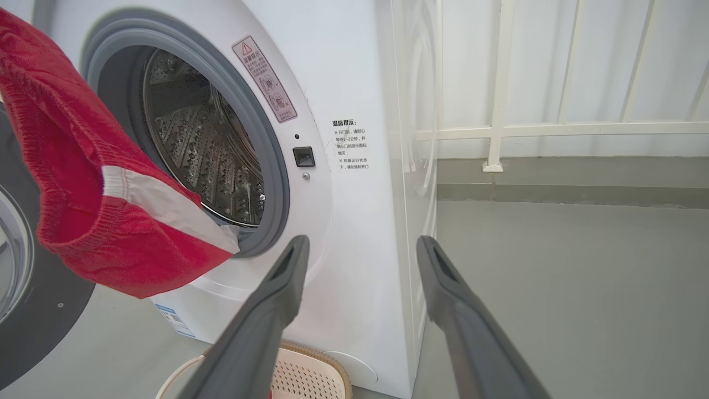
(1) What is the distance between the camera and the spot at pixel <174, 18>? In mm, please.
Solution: 268 mm
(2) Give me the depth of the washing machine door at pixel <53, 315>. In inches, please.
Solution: 16.5 in
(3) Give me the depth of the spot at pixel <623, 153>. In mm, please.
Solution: 1073 mm
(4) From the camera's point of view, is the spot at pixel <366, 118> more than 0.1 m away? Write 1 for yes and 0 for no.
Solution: 1
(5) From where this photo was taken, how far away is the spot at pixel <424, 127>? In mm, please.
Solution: 443 mm
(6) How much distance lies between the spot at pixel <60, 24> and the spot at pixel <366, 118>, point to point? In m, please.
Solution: 0.426 m
